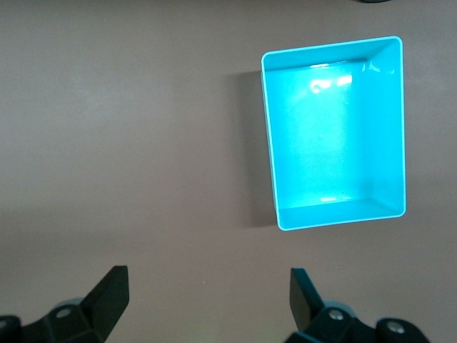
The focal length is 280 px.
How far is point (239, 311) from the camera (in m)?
0.66
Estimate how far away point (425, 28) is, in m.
0.55
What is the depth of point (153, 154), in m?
0.60
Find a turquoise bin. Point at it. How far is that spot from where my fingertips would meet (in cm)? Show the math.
Where the fingertips would meet: pixel (212, 273), depth ≈ 16.4 cm
Turquoise bin: pixel (333, 96), depth ≈ 57.6 cm
Ahead = object depth − fingertip depth = 57.6 − 16.4 = 41.2 cm
Right of the fingertips ≈ 22.8 cm
Down from the fingertips ≈ -22.0 cm
Total distance = √(ahead² + right² + down²) = √(41.2² + 22.8² + (-22.0)²) = 52.0 cm
